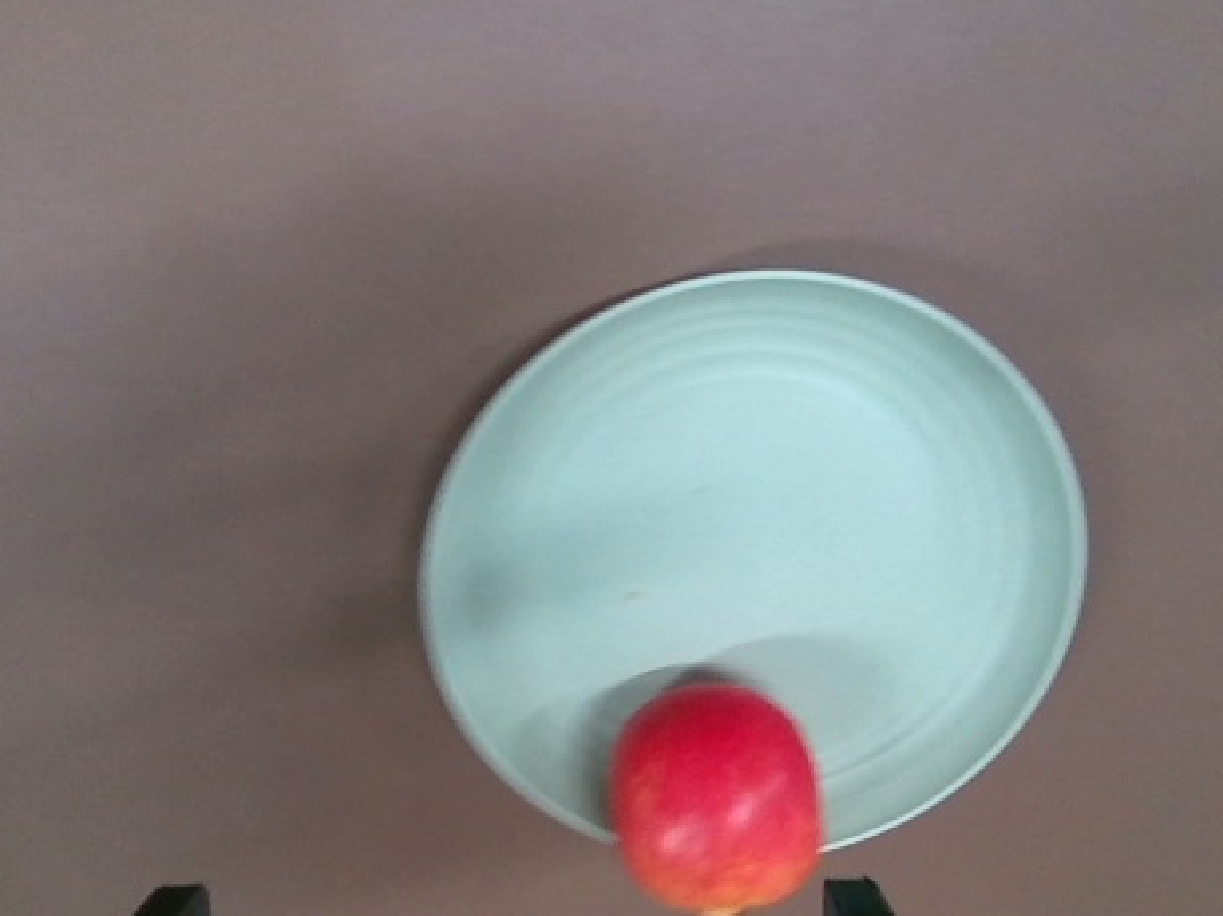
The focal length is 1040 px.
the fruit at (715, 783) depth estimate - 34.9 centimeters
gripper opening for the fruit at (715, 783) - 8.2 centimeters
